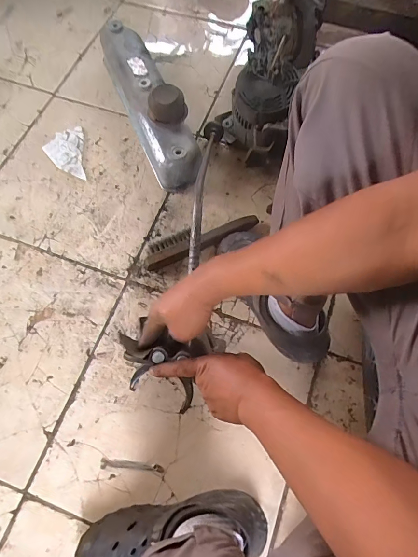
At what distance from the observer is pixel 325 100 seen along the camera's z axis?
320mm

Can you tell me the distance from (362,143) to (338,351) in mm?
435

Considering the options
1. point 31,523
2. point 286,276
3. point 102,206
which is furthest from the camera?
point 102,206

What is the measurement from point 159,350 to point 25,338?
363mm

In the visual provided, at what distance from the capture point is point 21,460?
594mm

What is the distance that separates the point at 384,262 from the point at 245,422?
20.6cm

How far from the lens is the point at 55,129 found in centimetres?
85.6

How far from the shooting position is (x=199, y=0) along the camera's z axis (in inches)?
43.25

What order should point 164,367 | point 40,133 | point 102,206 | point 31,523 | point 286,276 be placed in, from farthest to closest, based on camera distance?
point 40,133
point 102,206
point 31,523
point 164,367
point 286,276

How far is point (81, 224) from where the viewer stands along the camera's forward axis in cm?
75.4

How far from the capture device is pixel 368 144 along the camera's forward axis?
1.037 ft

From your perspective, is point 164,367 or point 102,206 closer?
point 164,367

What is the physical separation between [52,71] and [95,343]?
0.744 m

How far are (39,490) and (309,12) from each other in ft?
3.740

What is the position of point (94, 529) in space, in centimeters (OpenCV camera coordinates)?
(-17.5, 38.4, 53.2)

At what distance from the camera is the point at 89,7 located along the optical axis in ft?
3.277

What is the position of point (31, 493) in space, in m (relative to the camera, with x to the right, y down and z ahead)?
(-0.295, 0.356, 0.576)

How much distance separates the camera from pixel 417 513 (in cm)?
20.6

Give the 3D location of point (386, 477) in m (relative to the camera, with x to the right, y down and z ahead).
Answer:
(0.119, 0.133, 0.232)

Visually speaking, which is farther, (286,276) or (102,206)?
(102,206)

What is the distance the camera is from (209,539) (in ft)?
1.370

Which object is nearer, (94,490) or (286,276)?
(286,276)

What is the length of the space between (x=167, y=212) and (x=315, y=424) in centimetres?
56.9
